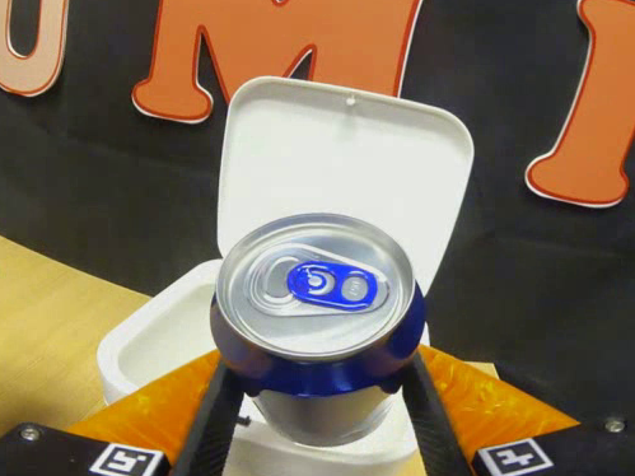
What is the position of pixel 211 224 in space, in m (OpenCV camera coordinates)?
(-0.143, -0.018, 0.544)

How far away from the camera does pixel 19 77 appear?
0.46m

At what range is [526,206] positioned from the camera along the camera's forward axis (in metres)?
0.45

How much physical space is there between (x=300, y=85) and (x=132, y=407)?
240 millimetres

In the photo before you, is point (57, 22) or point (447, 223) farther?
point (57, 22)

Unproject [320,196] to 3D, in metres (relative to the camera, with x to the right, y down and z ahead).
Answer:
(0.002, -0.035, 0.302)

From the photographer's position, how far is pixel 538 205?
0.44 m

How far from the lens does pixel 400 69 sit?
375 millimetres

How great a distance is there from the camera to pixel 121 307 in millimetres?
638

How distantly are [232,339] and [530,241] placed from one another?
1.534 ft

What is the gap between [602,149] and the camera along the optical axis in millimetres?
382

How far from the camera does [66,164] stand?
542 millimetres

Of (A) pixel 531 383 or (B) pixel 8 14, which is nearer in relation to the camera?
(B) pixel 8 14

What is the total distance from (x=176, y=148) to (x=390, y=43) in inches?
11.61

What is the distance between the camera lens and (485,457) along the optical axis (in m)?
0.07

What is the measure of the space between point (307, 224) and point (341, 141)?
17.6 centimetres

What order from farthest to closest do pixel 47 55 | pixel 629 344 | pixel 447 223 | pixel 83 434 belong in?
1. pixel 629 344
2. pixel 47 55
3. pixel 447 223
4. pixel 83 434

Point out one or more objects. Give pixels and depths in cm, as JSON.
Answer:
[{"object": "blue aluminium pop can", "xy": [314, 307], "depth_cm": 10.6}]
